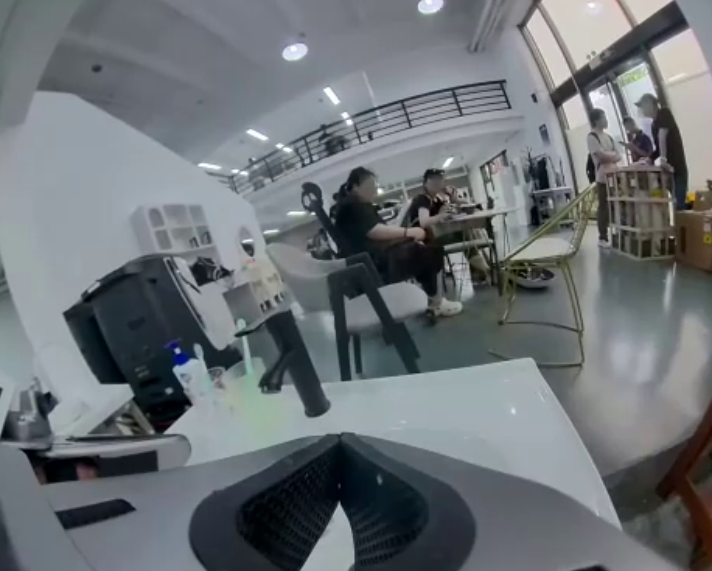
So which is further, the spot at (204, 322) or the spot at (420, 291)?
spot at (204, 322)
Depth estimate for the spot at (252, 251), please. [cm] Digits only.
410
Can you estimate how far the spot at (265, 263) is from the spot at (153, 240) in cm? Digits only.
190
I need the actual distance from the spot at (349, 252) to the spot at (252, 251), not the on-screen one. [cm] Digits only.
329
